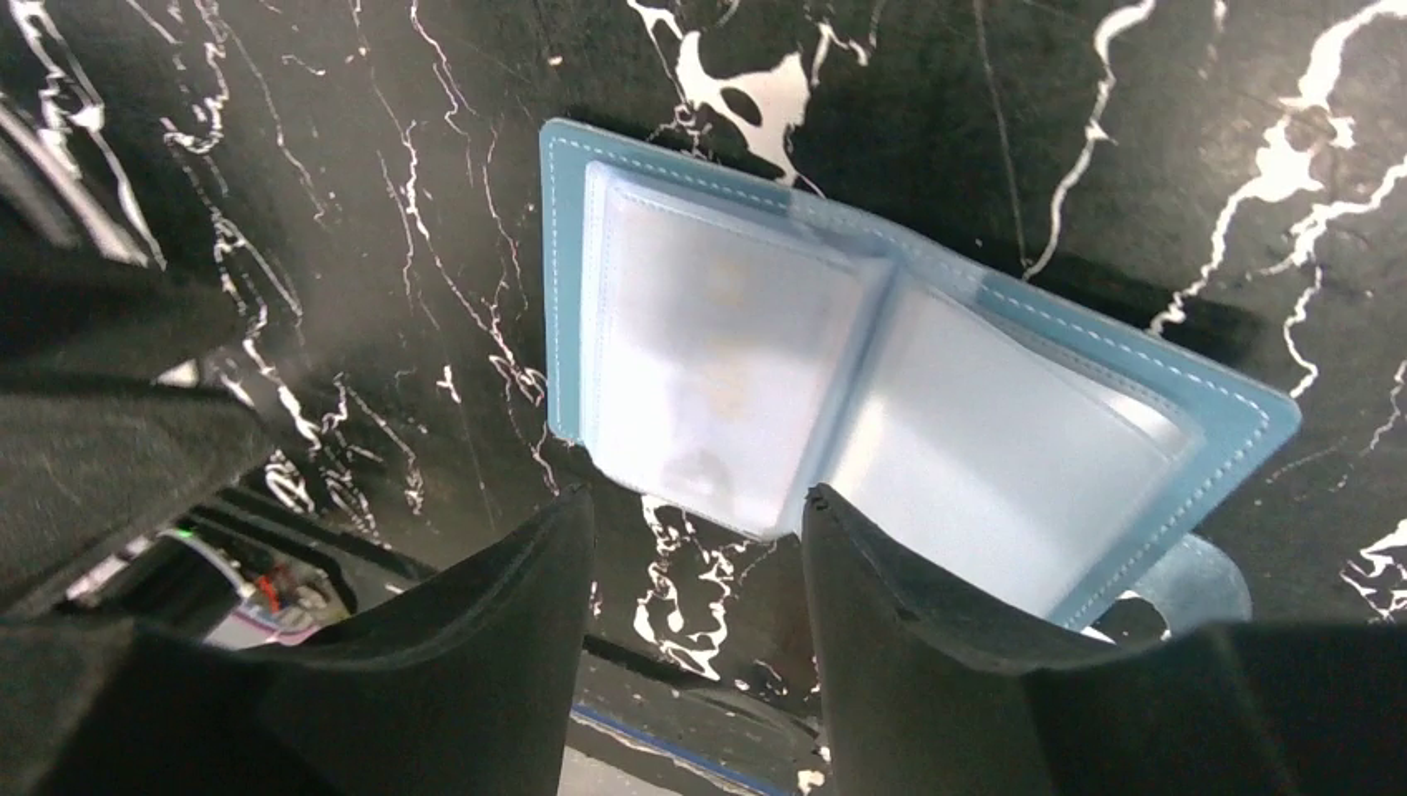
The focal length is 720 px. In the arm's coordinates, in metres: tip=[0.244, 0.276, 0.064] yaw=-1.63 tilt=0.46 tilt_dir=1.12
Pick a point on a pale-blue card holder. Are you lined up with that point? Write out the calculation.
Pale-blue card holder: at (788, 352)
Going straight down, the gripper lands at: (756, 396)
Gap right in the image ≈ 0.007 m
Gap up in the image ≈ 0.014 m
Image right, in the arm's axes = (cos(yaw), sin(yaw)) = (cos(-1.63), sin(-1.63)) = (-0.059, -0.998)
Image up, in the arm's axes = (-sin(yaw), cos(yaw)) = (0.998, -0.059)
Move = gap right · image right + gap up · image up = 0.007 · (-0.059, -0.998) + 0.014 · (0.998, -0.059) = (0.014, -0.008) m
Goal = tip + move = (0.244, 0.276) + (0.014, -0.008) = (0.258, 0.268) m
Length of the move = √(0.014² + (-0.008)²) = 0.016 m
Lined up (within 0.02 m)? 0.016 < 0.02, so yes
